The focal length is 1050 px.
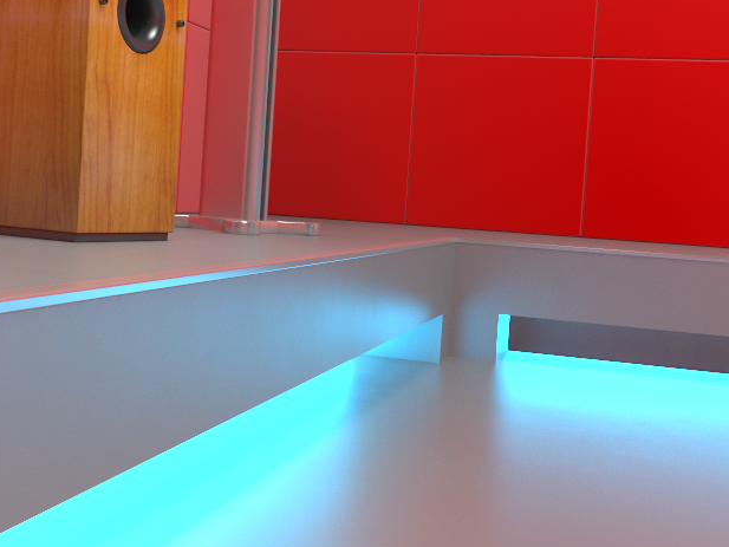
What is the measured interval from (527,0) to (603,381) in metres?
1.31

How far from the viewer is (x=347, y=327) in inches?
56.9

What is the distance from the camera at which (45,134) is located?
128 cm

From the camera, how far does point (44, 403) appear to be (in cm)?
71

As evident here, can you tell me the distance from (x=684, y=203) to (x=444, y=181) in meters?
0.66

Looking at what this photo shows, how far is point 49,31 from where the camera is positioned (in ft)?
4.17

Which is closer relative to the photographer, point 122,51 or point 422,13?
point 122,51

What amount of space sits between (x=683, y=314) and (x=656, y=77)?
982mm

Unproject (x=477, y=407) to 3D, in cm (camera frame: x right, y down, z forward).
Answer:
(18, 22, 172)

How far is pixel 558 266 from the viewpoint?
217 centimetres

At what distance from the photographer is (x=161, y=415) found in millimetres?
889

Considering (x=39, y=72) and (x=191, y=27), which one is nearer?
(x=39, y=72)

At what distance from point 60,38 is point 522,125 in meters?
1.89

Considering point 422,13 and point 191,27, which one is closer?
point 191,27

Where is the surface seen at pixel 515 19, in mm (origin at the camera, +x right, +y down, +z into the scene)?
(427, -718, 2952)

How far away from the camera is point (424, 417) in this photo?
1.61 metres

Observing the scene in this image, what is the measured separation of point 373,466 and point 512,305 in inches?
37.9

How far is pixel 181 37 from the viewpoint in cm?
142

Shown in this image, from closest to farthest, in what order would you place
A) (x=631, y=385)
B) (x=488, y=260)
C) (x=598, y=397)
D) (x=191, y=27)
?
(x=598, y=397) → (x=631, y=385) → (x=488, y=260) → (x=191, y=27)

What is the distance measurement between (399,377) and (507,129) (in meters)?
1.24

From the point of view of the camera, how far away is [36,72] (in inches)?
50.5

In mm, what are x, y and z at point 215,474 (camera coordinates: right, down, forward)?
(-172, 231, 1211)

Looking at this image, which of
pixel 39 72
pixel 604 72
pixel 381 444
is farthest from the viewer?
pixel 604 72
